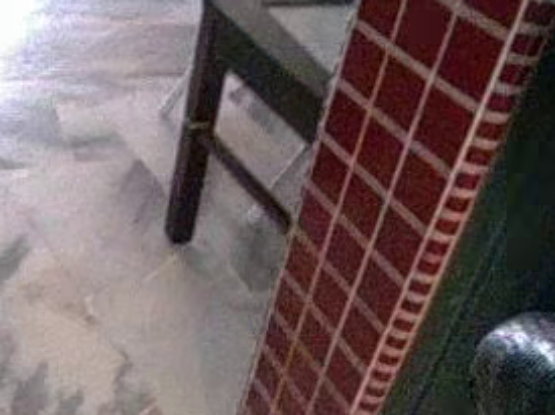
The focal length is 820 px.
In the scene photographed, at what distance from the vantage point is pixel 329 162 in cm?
66.9

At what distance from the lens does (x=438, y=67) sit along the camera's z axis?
55.5 cm

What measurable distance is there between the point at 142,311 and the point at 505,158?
68.3 centimetres

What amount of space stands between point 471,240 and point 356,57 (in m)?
0.156

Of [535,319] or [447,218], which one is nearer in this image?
[535,319]

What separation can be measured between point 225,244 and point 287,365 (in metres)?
0.535

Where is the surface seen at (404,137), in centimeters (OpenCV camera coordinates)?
(8.5, -4.6, 59.1)

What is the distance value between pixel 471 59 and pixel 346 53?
0.124 metres

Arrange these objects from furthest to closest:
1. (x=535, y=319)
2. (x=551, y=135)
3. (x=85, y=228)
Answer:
(x=85, y=228), (x=551, y=135), (x=535, y=319)

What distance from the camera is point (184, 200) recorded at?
1224mm

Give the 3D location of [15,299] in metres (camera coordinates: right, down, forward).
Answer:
(-0.359, 0.124, 1.087)

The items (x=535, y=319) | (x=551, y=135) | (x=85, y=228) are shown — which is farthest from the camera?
(x=85, y=228)

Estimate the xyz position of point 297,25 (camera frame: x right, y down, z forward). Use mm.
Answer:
(21, -224, 1063)

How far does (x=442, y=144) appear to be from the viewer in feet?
1.834

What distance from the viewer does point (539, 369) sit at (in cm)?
9.2

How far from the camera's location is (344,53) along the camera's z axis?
2.087ft

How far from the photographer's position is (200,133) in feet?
3.803

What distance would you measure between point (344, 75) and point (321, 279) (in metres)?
0.168

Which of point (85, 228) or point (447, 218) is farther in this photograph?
point (85, 228)

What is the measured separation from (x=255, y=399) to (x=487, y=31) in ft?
1.484

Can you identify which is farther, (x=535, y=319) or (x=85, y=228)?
(x=85, y=228)

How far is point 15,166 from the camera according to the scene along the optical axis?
134.2 centimetres

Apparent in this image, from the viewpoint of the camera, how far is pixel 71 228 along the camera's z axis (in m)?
1.238
